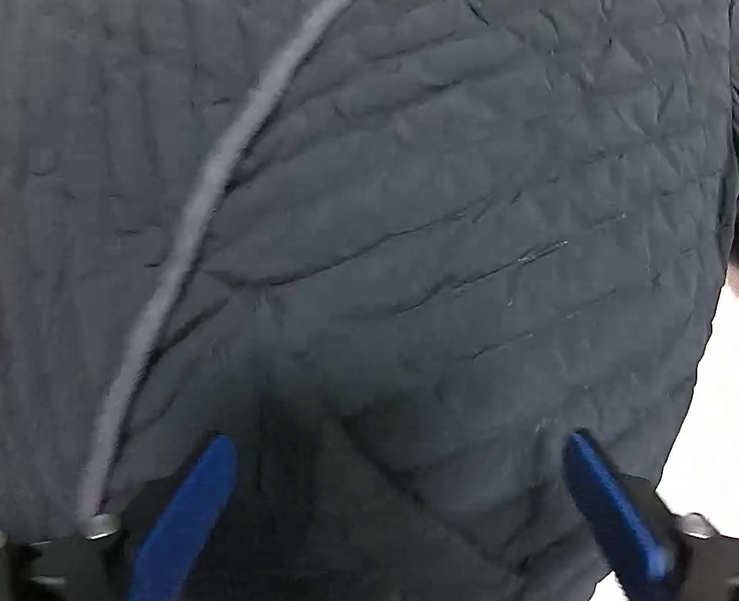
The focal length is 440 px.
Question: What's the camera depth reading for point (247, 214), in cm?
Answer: around 16.1 cm

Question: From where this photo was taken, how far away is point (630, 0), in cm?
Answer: around 15.8 cm

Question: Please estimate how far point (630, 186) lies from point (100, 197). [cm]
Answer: around 23.2 cm

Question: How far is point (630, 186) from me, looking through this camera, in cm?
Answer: around 16.0 cm

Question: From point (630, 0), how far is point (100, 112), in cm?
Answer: around 26.7 cm

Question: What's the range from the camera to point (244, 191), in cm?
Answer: around 16.0 cm

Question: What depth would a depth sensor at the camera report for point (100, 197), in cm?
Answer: around 17.0 cm

